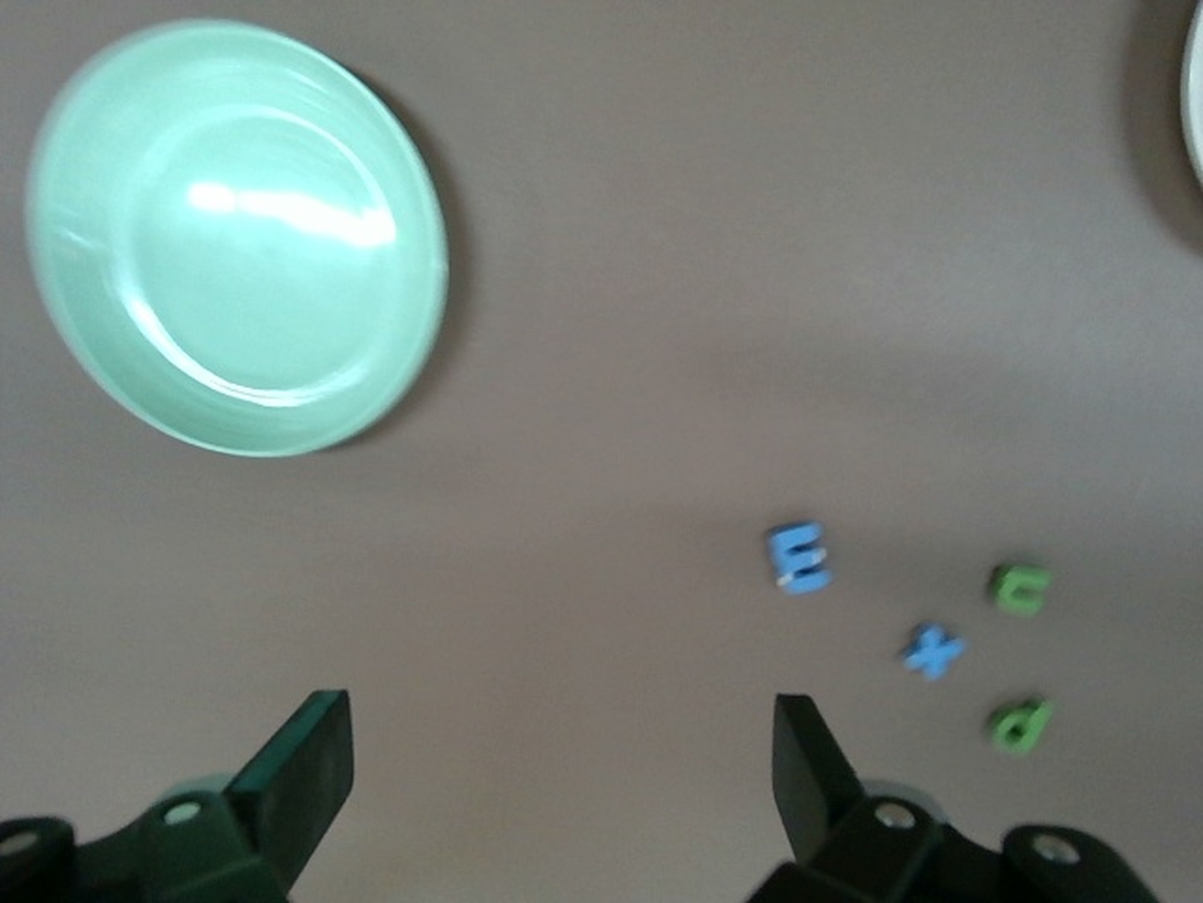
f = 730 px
In reality, the green plate is eight inches wide.
